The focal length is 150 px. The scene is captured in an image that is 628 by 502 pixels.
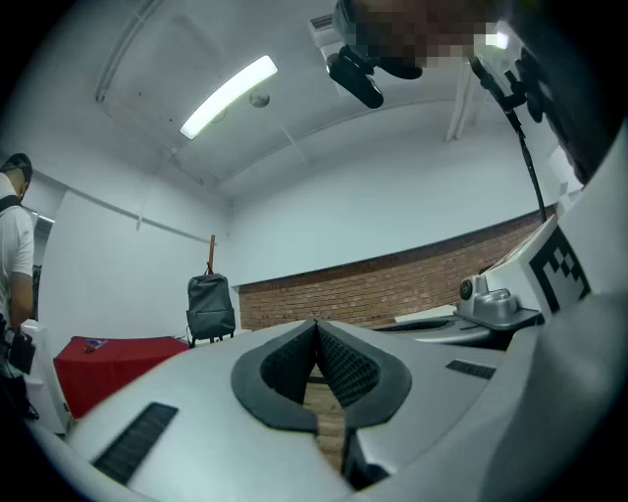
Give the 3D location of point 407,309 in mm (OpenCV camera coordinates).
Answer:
(963, 641, 1340)

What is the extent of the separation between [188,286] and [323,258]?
127.8cm

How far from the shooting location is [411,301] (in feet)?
4.401

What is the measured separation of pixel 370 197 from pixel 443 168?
0.992 metres

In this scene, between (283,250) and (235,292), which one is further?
(235,292)

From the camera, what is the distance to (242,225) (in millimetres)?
2217

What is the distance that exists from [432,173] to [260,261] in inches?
96.11

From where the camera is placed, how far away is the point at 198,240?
176.0 centimetres

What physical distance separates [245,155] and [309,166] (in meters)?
0.938

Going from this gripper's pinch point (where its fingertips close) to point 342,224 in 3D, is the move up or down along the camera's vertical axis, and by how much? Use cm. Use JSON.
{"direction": "up", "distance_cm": 32.9}

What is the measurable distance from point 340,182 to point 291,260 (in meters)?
1.129

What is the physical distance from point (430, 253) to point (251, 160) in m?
2.566

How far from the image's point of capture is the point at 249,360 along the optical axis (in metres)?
0.061

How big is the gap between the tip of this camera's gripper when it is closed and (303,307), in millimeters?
1793

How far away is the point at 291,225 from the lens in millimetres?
1871

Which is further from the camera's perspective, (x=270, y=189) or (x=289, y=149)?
(x=270, y=189)

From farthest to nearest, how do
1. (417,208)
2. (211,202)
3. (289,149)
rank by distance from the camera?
(211,202) → (289,149) → (417,208)

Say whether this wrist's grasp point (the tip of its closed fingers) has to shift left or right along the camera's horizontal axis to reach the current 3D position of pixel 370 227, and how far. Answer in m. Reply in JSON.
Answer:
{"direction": "right", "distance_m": 0.576}

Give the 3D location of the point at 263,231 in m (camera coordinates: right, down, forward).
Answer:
(-0.746, -0.237, 2.033)

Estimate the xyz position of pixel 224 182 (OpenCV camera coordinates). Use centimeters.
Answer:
(-146.6, -105.4, 203.4)

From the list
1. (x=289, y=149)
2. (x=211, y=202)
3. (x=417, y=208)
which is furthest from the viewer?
(x=211, y=202)

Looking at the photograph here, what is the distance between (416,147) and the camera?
1.431m

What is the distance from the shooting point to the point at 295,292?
183.8 centimetres

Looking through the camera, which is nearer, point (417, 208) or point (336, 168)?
point (417, 208)

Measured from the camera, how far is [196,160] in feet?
5.232

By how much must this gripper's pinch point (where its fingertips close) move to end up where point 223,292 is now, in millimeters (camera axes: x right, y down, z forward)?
(-635, 248, 775)

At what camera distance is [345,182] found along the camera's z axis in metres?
1.697
